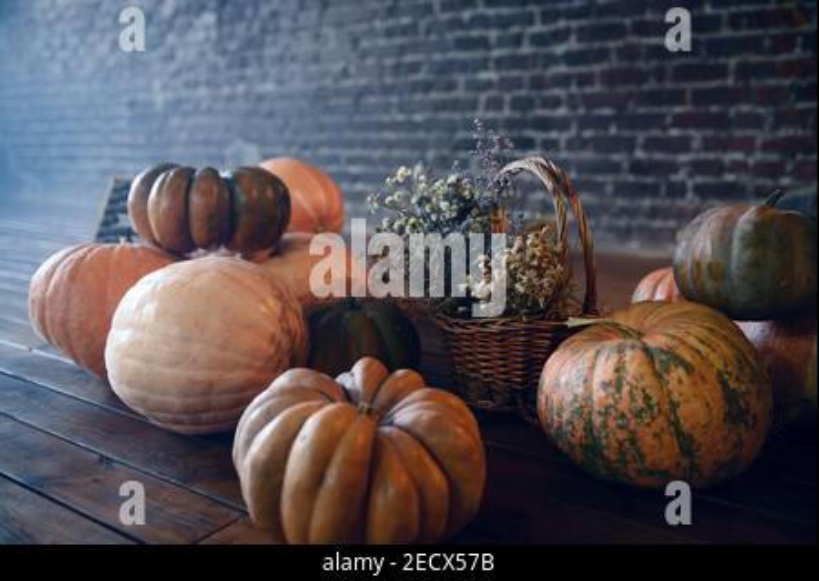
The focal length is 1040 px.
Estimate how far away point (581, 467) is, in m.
1.346
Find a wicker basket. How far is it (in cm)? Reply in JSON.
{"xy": [517, 339], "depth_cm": 146.8}
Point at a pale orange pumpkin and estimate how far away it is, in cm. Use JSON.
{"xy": [359, 458], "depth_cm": 113.9}
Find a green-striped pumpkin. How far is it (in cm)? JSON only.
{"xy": [657, 396], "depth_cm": 127.0}
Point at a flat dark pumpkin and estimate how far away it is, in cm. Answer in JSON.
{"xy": [210, 208], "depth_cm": 175.7}
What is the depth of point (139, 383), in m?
1.459
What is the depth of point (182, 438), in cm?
149.5
